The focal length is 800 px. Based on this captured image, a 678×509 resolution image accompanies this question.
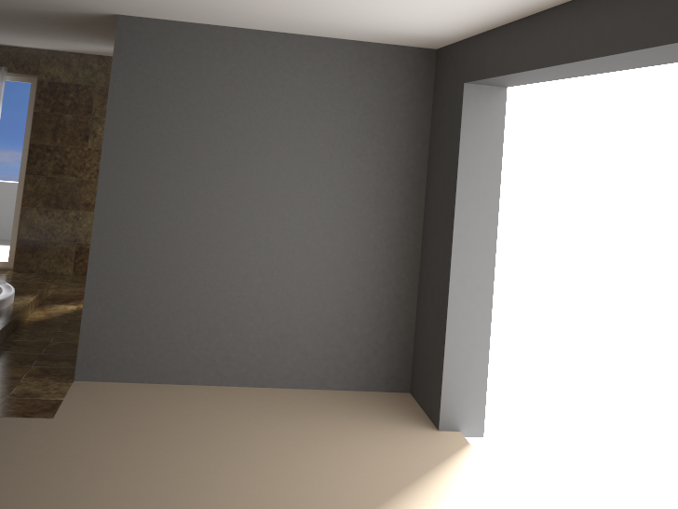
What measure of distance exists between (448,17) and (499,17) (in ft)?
0.99

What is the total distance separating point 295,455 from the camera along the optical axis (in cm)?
488

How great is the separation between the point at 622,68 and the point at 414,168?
2.45 meters

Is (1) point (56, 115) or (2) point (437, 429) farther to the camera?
(1) point (56, 115)

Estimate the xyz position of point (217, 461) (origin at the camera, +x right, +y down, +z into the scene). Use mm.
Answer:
(-645, 1067, 4696)

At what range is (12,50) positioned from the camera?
8.95m

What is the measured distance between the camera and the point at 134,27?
18.0 ft

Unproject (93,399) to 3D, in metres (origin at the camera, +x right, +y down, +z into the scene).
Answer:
(-1.55, 0.88, 5.49)

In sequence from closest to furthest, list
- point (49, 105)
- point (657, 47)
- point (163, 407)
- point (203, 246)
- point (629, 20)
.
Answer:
1. point (657, 47)
2. point (629, 20)
3. point (163, 407)
4. point (203, 246)
5. point (49, 105)

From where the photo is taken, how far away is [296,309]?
235 inches

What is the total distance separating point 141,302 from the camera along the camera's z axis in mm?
5796

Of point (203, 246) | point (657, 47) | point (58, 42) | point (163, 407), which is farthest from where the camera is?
point (58, 42)

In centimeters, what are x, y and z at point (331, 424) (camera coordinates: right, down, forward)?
(-5, 102, 541)

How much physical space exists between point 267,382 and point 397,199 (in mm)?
1565

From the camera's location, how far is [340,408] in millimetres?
5721

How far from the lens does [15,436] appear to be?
15.7ft

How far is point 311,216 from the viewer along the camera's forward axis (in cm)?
589

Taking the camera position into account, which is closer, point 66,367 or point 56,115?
point 66,367

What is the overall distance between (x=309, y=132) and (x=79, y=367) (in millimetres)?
2210

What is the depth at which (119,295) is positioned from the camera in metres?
5.77

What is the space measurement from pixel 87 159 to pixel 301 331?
14.7ft

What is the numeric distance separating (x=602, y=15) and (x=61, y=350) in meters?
4.85

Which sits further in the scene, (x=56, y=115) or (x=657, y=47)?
(x=56, y=115)
